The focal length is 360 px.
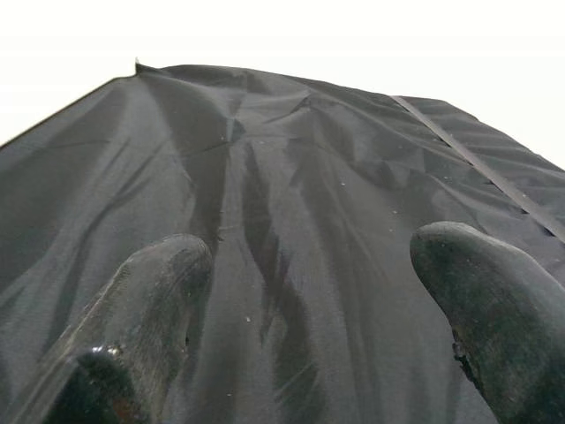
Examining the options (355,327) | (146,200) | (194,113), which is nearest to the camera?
(355,327)

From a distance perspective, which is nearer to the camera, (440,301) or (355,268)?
(440,301)

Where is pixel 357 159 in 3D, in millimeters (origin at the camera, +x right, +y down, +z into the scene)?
(69, -44, 330)

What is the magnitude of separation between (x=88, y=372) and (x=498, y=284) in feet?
0.244

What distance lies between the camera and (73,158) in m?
0.267

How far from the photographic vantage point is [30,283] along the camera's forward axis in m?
0.172

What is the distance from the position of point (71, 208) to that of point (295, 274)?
0.471 ft

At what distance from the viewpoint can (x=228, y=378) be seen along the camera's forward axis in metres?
0.148

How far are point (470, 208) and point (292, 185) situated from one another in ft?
0.466

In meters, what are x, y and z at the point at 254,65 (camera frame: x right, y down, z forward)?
(-0.042, -0.218, 0.552)

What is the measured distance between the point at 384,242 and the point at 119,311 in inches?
7.28

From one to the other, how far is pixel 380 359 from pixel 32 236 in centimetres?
19.1

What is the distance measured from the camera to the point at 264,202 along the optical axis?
246mm

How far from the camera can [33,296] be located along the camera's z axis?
166 millimetres

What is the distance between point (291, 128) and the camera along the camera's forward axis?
0.372 meters

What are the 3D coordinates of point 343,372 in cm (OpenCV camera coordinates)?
(2.6, 7.0, 15.0)

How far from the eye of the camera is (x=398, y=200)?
0.275m

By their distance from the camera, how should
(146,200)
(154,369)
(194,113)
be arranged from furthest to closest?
(194,113), (146,200), (154,369)

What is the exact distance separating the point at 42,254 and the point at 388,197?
23.1 centimetres

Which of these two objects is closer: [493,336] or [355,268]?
[493,336]

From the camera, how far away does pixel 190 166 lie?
28.2 centimetres

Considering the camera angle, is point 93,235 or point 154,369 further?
point 93,235

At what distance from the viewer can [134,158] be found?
11.06 inches
